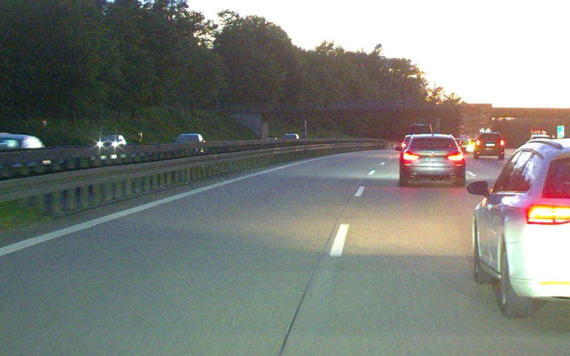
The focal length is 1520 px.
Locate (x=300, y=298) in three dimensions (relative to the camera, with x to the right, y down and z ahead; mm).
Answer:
(140, 1066, 13615)

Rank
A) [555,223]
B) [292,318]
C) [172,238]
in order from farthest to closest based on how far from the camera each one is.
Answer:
[172,238]
[292,318]
[555,223]

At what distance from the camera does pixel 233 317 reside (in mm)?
12249

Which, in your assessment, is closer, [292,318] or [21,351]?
[21,351]

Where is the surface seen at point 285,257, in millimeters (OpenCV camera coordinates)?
(5, 925, 17827)

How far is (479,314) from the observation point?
12.5 metres

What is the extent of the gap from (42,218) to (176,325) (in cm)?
1323

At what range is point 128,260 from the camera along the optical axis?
1766 centimetres

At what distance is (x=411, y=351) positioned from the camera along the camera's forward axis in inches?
409

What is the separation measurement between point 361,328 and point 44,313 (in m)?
2.75

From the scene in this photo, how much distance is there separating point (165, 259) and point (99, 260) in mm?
760

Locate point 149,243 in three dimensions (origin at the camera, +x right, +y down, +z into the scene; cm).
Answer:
(-178, 85, 2003)

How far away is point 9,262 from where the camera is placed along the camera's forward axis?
56.2 ft

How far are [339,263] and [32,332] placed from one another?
6232 mm

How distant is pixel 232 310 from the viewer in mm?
12692

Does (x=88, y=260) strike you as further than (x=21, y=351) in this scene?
Yes

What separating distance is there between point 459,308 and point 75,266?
532 centimetres

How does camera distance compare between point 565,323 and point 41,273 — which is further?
point 41,273

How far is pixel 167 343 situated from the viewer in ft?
35.3

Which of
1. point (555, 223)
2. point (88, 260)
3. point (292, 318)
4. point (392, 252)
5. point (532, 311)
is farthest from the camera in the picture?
point (392, 252)

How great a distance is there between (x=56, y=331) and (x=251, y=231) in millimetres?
10918

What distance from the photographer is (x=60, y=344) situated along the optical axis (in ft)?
35.3

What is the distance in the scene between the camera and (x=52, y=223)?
24.3 m
